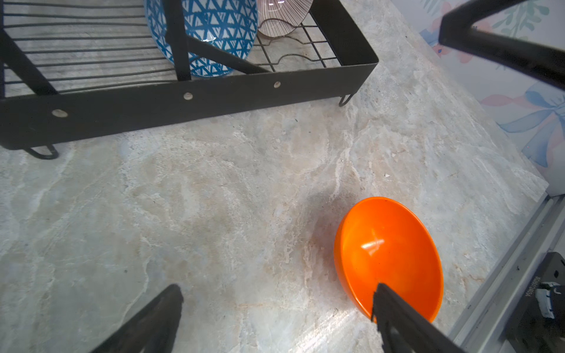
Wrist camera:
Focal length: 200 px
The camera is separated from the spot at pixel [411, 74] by 0.422 metres.
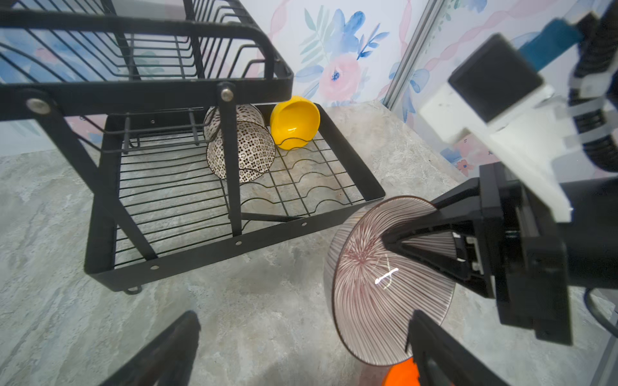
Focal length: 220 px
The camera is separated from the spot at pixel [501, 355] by 0.321 metres.
